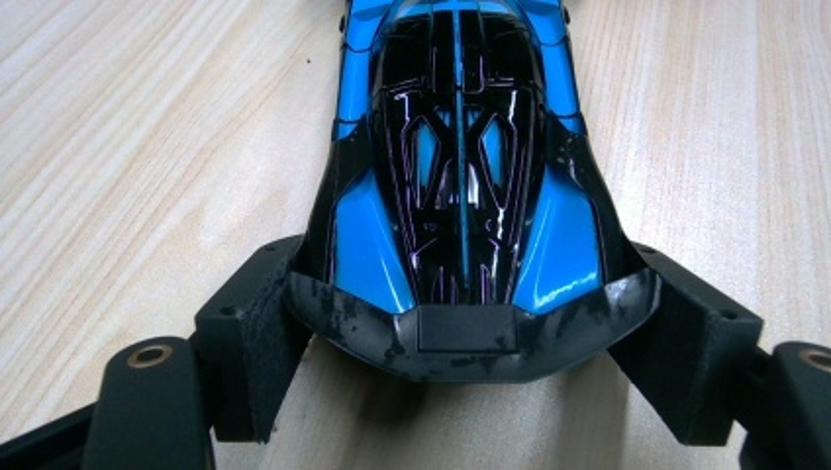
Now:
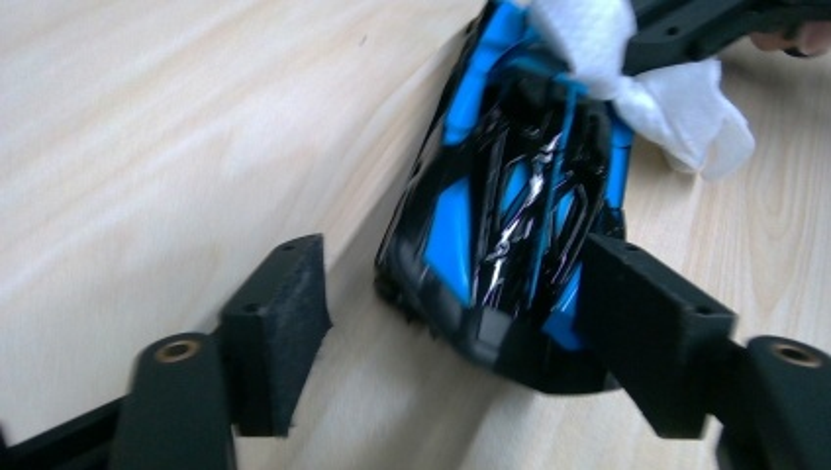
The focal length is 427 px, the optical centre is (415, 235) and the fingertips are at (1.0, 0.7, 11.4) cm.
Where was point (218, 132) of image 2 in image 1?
[188, 212]
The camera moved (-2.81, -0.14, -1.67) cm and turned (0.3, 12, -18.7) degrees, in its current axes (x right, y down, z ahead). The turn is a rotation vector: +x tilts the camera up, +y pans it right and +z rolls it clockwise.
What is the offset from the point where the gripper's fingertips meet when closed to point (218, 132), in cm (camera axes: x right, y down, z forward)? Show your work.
Same point in image 1: (188, 212)
Lens distortion: small
Corrected for the turn = (188, 212) rotated by (-0.3, -12, 18.7) degrees = (82, 113)
Parallax in x = 82 - 218 = -136 px
Pixels from centre = 82 - 415 = -333 px
Depth = (focal length * move right - pixels from centre * move ahead) / parallax = (427 * (-2.81) - (-333) * (-1.67)) / (-136) = (-1199.87 - 556.11) / (-136) = -1755.98 / (-136) = 12.9 cm
Right of the camera = (x - centre x) * depth / focal length = (218 - 415) * 12.9 / 427 = -6.0 cm
Down from the camera = (y - centre y) * depth / focal length = (132 - 235) * 12.9 / 427 = -3.1 cm
Offset = (right, down, depth) - fingertips = (-6.0, -3.1, 12.9) - (1.0, 0.7, 11.4) = (-7.0, -3.8, 1.5) cm
Between the fingers? no
